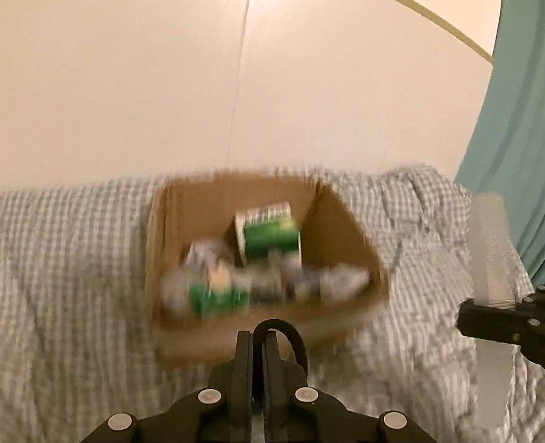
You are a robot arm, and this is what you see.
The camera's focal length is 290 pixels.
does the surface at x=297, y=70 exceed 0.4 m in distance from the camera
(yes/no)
yes
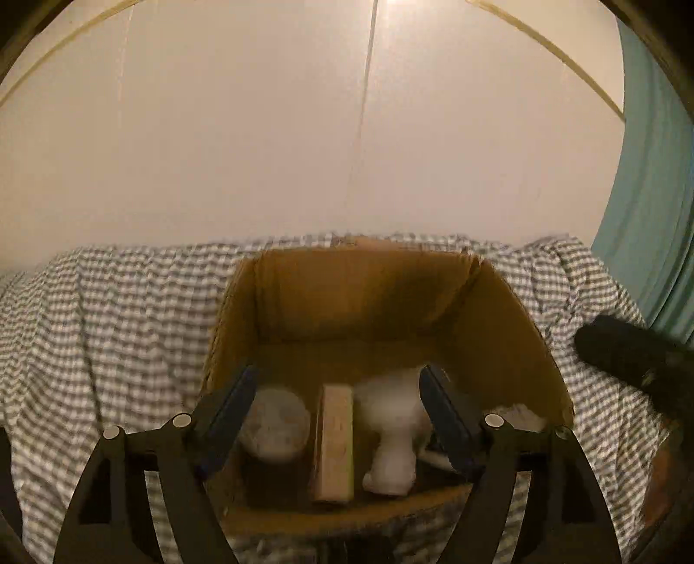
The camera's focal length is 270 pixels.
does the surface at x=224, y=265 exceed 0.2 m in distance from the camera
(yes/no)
yes
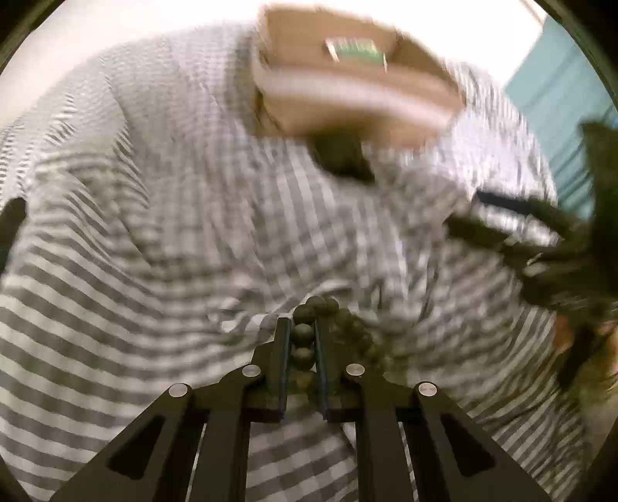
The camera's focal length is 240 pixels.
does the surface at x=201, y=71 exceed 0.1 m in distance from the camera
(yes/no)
yes
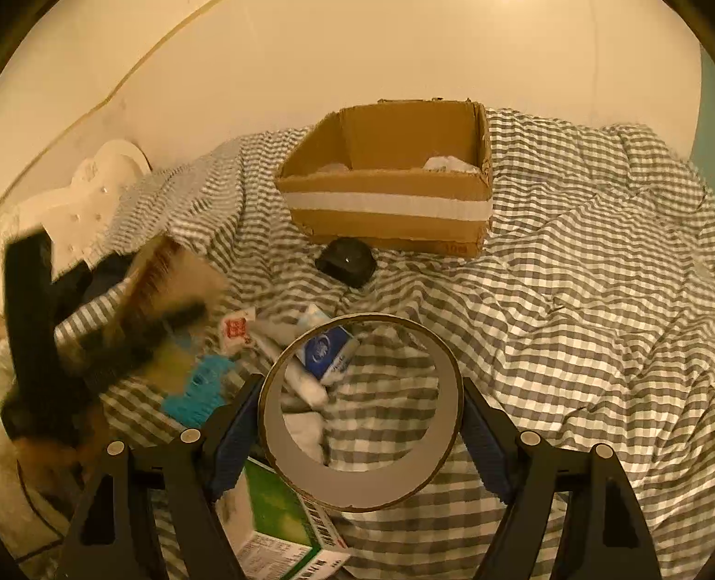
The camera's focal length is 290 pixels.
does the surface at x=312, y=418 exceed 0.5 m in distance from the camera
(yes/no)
no
